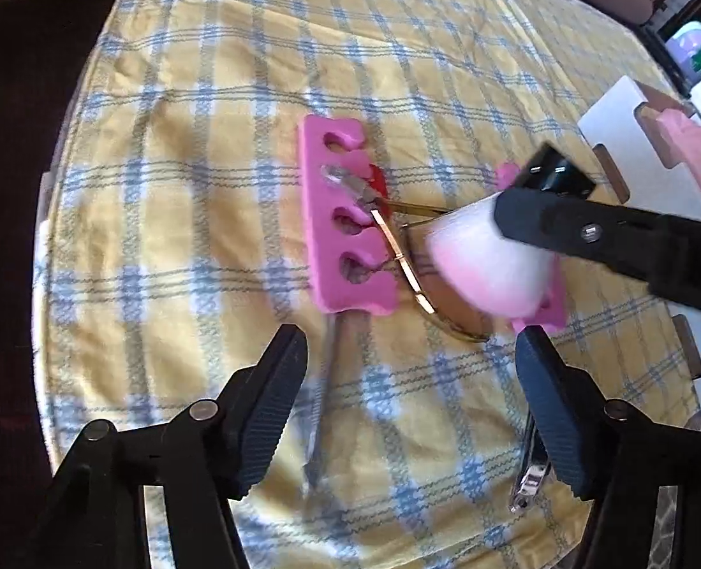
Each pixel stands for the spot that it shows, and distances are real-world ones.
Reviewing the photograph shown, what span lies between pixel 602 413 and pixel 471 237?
0.275 feet

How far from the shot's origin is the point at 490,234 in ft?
0.426

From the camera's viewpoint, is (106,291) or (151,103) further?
(151,103)

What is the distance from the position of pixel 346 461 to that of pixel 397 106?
173 millimetres

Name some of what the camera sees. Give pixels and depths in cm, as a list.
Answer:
- pink toe separator (343, 230): 15.5 cm
- metal file (317, 396): 13.6 cm
- gold cuticle nipper (405, 261): 15.7 cm

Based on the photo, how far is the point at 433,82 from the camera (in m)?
0.208

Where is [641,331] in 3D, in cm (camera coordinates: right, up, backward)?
(17.8, -3.6, -19.5)

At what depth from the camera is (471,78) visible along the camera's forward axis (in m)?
0.223

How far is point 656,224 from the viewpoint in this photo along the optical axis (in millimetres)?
58

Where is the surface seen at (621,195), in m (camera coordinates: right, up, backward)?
(0.195, 0.060, -0.230)

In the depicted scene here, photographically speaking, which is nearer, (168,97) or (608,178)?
(168,97)

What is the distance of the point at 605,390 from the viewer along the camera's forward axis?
0.565ft

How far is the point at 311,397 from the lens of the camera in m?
0.135

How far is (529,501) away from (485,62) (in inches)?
10.89

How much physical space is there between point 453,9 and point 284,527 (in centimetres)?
35.8

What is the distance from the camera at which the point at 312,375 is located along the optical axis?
0.451 feet

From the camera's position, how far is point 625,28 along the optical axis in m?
0.467

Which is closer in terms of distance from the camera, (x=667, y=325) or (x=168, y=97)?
(x=168, y=97)
